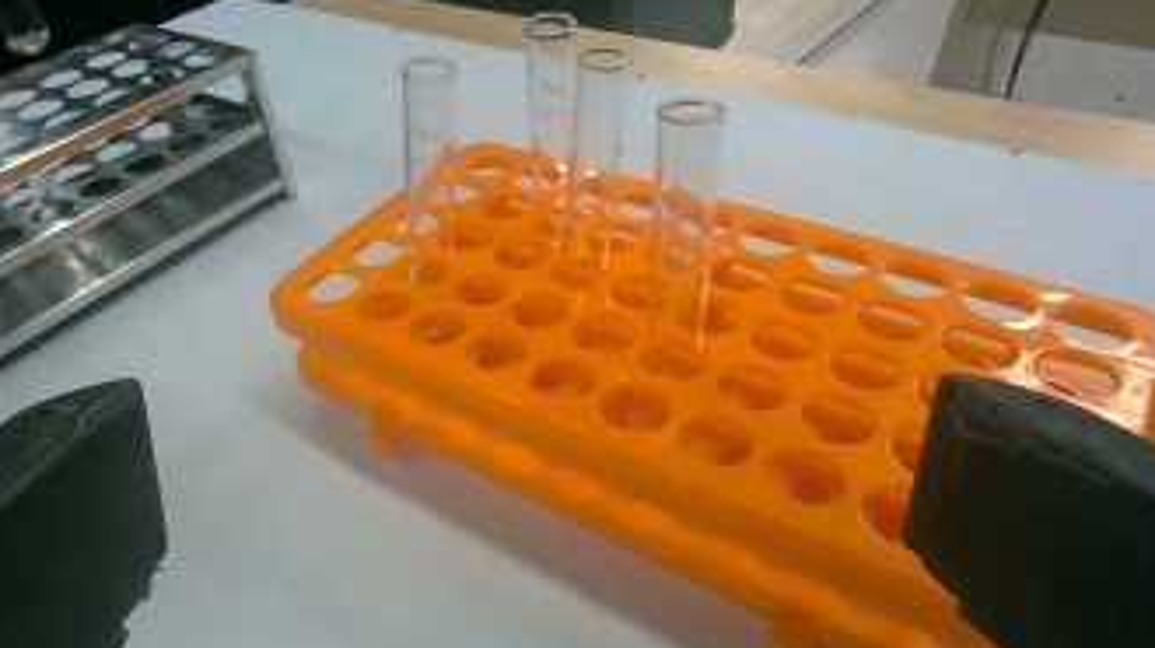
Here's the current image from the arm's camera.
### In the real world, how wide is the test tube at column 687, row 117?
1. 0.015 m
2. 0.032 m
1

### How long do you think the test tube at column 687, row 117 is?
1. 0.073 m
2. 0.037 m
1

### Please tell me the depth of the test tube at column 687, row 117 as seen from the camera.
1. 0.170 m
2. 0.087 m
3. 0.332 m
1

